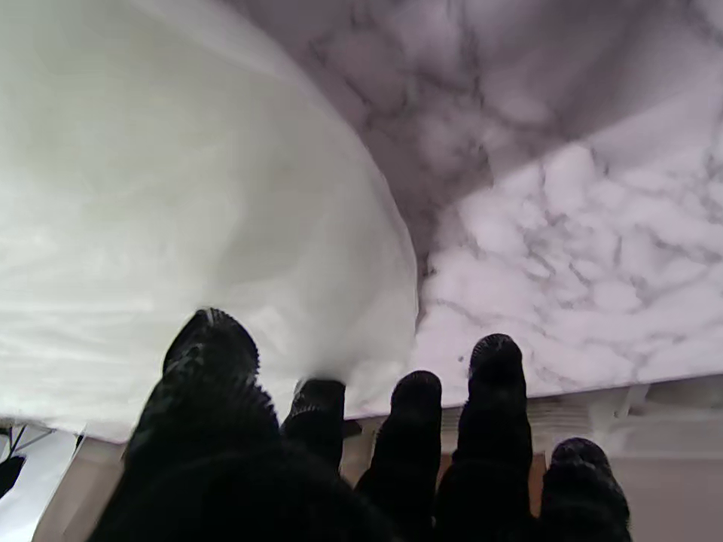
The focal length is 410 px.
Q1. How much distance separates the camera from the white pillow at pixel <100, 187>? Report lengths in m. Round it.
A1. About 0.17 m

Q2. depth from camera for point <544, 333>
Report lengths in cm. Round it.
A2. About 35 cm

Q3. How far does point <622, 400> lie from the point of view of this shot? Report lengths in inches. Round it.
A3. About 18 in

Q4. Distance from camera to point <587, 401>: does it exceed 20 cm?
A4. Yes

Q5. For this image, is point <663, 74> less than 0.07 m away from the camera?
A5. No

